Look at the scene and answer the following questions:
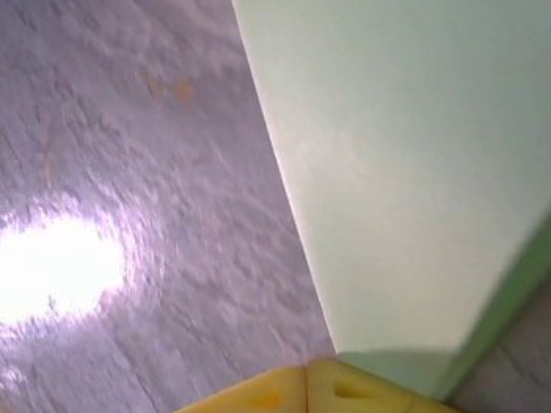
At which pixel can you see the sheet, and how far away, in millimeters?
(503, 21), 59 millimeters

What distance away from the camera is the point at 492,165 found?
0.065m

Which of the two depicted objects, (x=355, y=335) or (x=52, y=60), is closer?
(x=355, y=335)

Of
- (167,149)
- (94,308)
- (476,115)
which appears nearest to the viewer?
(476,115)

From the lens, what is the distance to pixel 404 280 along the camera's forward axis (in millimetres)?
78

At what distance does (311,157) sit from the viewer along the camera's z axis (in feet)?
0.271

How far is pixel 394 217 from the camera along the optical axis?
76mm

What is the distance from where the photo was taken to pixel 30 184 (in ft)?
0.490

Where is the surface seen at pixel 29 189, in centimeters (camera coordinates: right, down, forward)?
(-6.0, -0.4, 15.1)

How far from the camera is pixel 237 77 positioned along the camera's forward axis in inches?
3.47

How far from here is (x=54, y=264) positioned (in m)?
0.154

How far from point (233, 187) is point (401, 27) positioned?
0.040 m

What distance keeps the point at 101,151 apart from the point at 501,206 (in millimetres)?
82

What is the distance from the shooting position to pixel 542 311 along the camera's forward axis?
67 millimetres

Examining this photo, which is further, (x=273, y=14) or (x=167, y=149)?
(x=167, y=149)

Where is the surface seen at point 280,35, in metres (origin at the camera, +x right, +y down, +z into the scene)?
(0.001, -0.023, 0.080)

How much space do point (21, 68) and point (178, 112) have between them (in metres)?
0.055
